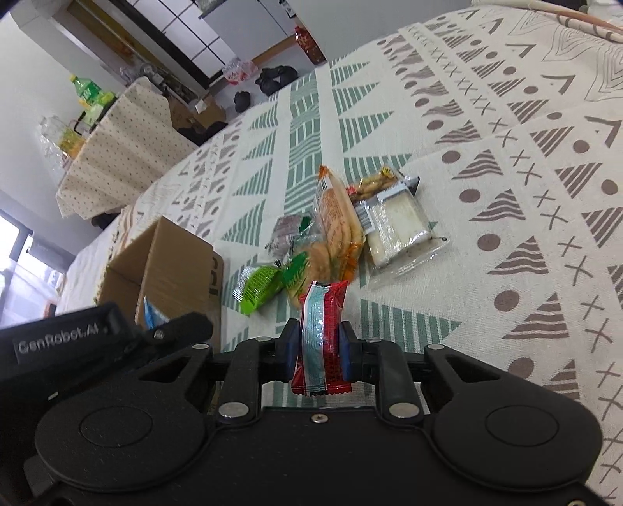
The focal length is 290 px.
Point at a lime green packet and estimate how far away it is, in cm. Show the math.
Pixel: (260, 281)
Opposite edges: (243, 267), (268, 300)
Apparent size = sqrt((268 - 243)^2 + (300 - 267)^2) = 41 px
Actual size: about 3.7 cm
Depth = focal length * actual size / apparent size = 290 * 3.7 / 41 = 26.2 cm
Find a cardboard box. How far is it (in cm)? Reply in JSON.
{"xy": [167, 266], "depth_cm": 24.2}
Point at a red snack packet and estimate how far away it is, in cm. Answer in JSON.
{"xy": [319, 369], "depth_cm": 11.7}
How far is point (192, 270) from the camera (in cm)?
26.8
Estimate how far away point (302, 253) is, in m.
0.22
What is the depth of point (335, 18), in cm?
102.6
